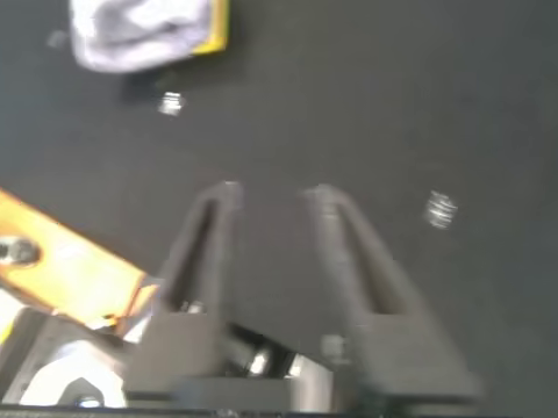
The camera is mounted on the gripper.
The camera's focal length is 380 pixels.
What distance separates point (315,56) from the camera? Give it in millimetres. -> 409 mm.
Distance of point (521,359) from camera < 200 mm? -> No.
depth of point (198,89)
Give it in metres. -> 0.442 m.
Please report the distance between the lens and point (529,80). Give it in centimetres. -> 35.9 cm.
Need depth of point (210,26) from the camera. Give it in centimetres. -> 39.1 cm.
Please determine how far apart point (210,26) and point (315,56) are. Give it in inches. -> 4.5 in.
